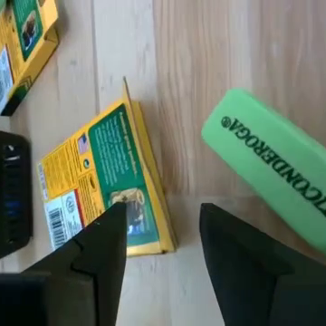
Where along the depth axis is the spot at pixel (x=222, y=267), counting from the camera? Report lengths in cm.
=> 8.4 centimeters.
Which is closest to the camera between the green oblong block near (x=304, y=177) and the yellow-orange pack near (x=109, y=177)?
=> The green oblong block.
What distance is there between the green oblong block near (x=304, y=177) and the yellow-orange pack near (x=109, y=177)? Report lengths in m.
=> 0.084 meters.
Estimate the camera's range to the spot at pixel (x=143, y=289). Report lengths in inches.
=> 5.5 inches.
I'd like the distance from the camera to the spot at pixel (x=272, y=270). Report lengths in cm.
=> 6.2 centimeters.
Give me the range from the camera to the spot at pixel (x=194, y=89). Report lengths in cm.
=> 11.8 centimeters.
